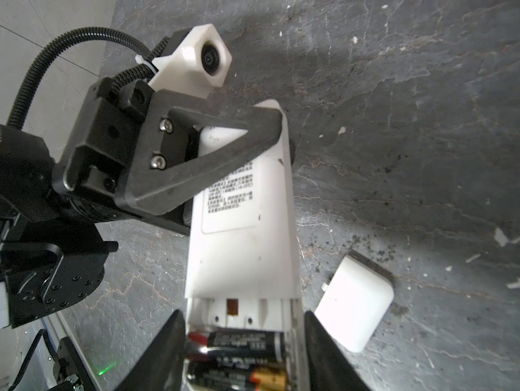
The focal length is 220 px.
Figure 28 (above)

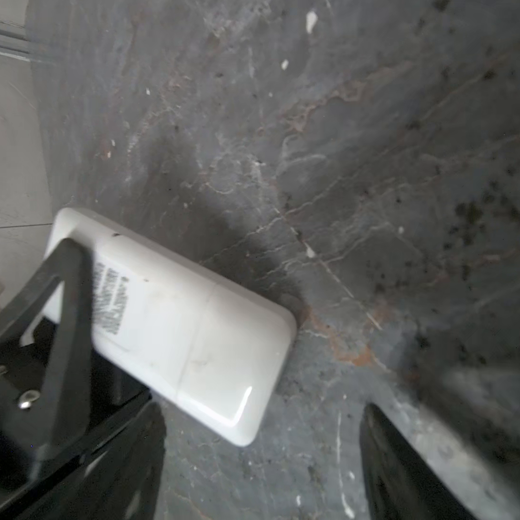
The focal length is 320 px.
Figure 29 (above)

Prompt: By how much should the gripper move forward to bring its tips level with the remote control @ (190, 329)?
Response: approximately 1.5 in

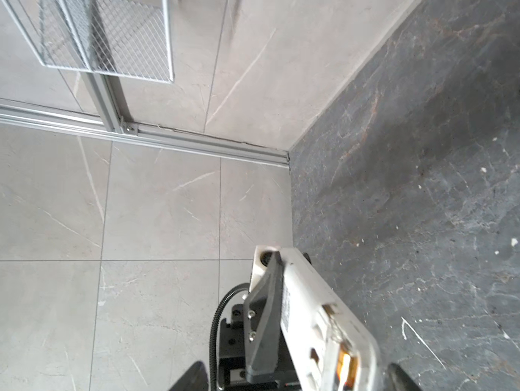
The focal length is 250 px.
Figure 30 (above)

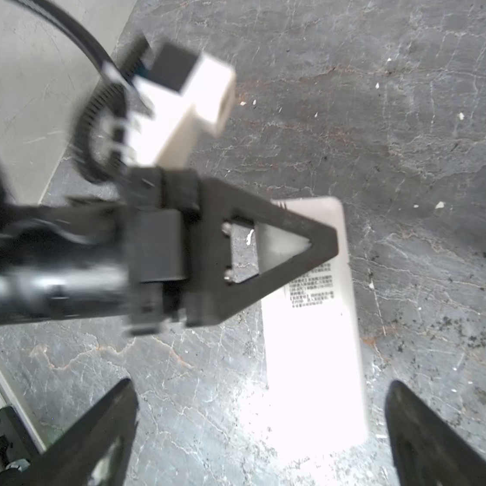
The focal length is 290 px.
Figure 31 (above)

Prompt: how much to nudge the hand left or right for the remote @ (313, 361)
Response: 1.2 in to the right

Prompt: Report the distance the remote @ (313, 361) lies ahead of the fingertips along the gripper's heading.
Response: approximately 1.9 in

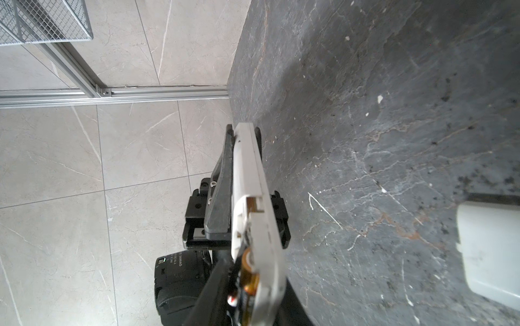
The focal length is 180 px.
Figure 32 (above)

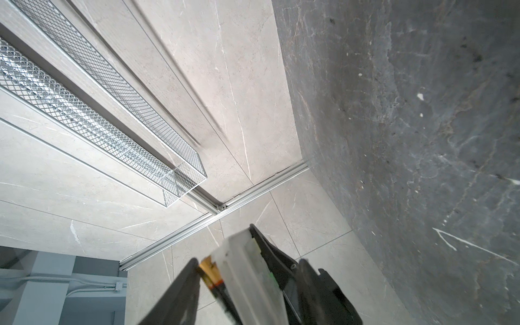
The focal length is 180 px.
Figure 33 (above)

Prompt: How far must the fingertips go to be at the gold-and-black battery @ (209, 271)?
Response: approximately 1.0 in

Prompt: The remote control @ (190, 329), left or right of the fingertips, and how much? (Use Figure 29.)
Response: 1.1 in to the left

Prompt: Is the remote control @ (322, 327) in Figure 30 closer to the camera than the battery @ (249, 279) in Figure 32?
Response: no

